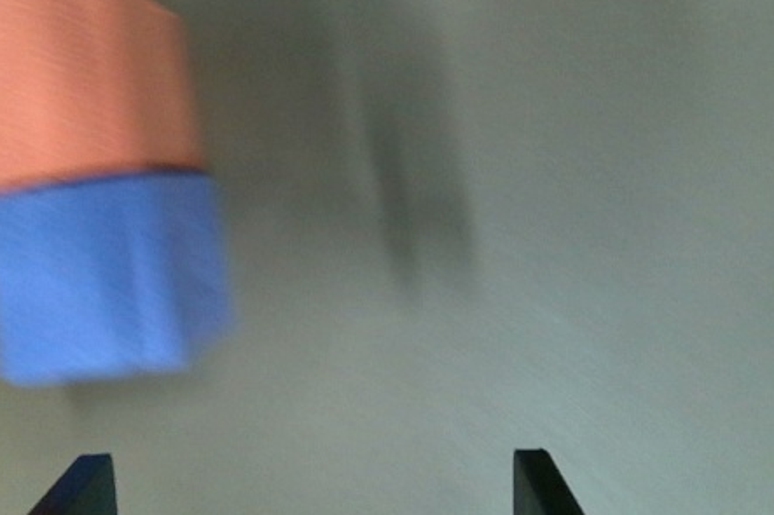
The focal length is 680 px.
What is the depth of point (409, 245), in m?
0.256
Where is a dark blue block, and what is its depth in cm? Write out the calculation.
Location: (102, 271)
Opposite edges: (87, 179), (113, 375)
Size in the image = √((113 - 87)² + (375 - 179)²) = 198 px
Real size ≈ 6.0 cm
Depth = focal length · real size / size in the image = 680 · 6.0 / 198 = 20.6 cm
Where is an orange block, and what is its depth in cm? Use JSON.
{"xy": [51, 79], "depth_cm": 19.9}
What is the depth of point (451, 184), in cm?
25.4
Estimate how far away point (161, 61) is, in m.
0.241
